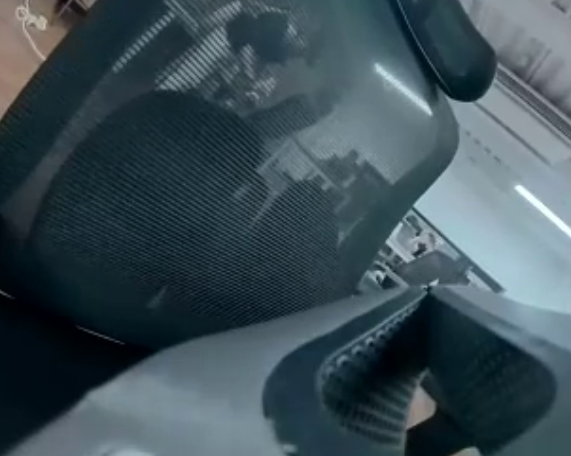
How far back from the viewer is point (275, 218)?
0.335m

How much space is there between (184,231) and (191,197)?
1.30 inches

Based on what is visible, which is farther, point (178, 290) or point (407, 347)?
point (178, 290)

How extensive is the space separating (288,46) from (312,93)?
0.058 m

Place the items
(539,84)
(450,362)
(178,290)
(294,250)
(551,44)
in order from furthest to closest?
(539,84) > (551,44) > (294,250) > (178,290) > (450,362)

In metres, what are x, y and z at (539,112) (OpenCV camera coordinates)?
(2.236, -0.955, 1.710)

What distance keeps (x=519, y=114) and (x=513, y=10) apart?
3.686 ft

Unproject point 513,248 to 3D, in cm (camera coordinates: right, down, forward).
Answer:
(310.8, 51.3, 327.3)

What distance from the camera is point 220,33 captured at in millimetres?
223

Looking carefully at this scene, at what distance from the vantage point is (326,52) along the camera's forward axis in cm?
27.5

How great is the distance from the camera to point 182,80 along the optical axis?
0.231m

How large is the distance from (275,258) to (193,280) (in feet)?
0.299

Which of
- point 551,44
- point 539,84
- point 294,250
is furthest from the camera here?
point 539,84

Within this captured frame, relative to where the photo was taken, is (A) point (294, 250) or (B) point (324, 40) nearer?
(B) point (324, 40)

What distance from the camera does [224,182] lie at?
11.38 inches

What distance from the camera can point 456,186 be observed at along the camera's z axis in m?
3.600

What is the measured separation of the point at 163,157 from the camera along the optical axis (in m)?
0.253

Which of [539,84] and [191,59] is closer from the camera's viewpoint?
[191,59]

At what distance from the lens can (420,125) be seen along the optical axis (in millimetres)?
391

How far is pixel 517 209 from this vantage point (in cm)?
319.6

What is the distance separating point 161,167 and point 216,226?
77mm

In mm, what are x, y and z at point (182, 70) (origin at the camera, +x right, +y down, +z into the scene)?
(-94, -120, 227)

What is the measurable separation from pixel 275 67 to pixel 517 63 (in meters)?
2.975
